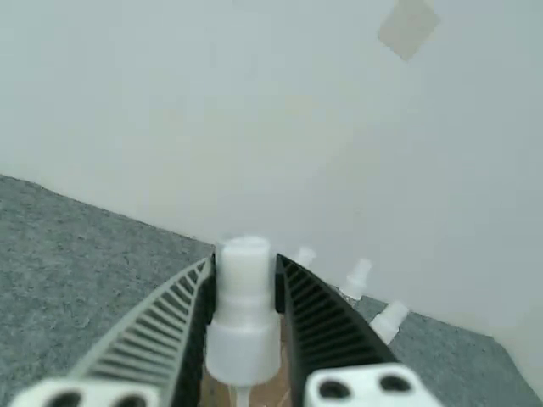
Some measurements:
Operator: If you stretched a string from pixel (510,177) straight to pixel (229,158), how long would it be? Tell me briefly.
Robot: Straight line: 417 mm.
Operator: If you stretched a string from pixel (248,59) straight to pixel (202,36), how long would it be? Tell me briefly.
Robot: Straight line: 53 mm.
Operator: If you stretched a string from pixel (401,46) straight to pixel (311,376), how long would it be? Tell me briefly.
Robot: Straight line: 457 mm.
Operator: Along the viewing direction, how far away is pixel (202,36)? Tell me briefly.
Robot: I'd estimate 405 mm.
